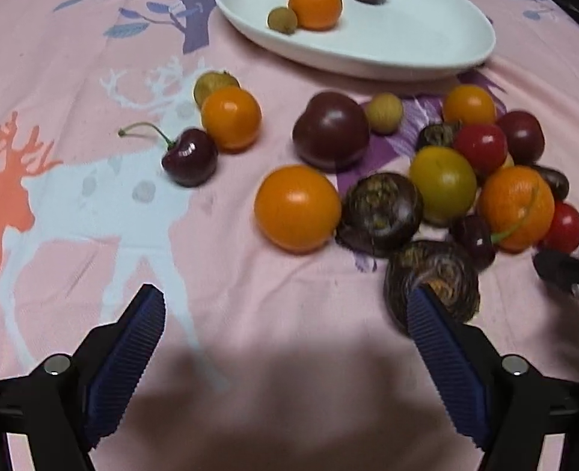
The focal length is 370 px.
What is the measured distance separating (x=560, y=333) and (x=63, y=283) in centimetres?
25.6

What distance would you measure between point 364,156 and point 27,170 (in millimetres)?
208

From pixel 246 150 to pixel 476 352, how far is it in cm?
16.6

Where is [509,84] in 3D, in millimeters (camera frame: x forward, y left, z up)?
(272, -201, 131)

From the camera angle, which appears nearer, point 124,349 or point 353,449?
point 124,349

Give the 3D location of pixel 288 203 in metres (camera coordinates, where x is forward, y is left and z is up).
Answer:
(0.157, 0.000, 0.014)

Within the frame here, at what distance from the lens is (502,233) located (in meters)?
0.163

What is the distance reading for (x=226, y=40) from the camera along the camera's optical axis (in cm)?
26.4

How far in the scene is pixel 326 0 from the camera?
9.98 inches

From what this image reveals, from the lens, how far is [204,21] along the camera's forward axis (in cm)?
29.0

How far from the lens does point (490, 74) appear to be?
278 millimetres

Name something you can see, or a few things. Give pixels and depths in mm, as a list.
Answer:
- white plate (410,52): 272 mm
- cherry (189,156): 182 mm
- small brownish fruit (282,18): 254 mm

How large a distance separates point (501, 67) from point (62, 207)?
361 millimetres

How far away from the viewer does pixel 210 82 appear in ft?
0.690

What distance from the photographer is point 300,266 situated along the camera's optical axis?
0.566 ft

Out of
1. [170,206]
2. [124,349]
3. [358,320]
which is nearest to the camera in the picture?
[124,349]

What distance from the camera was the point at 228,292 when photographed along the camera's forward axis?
164mm

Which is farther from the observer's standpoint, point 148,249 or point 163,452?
point 148,249
